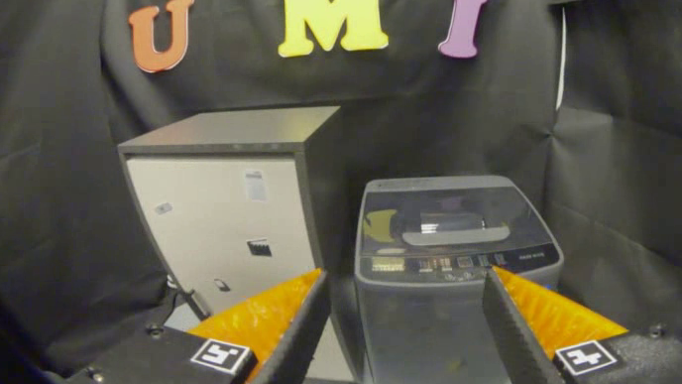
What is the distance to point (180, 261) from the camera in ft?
1.780

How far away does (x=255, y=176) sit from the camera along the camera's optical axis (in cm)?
44.1

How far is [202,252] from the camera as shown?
1.712 ft

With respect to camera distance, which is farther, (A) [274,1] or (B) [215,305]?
(A) [274,1]

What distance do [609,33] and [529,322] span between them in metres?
0.887

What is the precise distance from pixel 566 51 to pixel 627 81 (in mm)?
265

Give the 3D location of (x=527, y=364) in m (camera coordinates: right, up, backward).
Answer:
(0.055, -0.069, -0.076)

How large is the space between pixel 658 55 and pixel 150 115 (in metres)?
1.490

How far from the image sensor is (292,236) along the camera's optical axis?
48.0cm

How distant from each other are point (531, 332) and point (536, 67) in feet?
3.082

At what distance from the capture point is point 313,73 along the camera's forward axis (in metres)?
0.854

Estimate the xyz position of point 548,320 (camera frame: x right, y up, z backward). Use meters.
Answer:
(0.073, -0.060, -0.092)

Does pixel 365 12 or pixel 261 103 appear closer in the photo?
pixel 365 12

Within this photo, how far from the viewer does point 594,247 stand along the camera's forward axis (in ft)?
2.277

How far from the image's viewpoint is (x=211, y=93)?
897 millimetres

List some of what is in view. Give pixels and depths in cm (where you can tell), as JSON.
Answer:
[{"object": "cabinet", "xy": [231, 216], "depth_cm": 47.7}, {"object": "washer", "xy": [454, 286]}]

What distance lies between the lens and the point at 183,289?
1.909ft
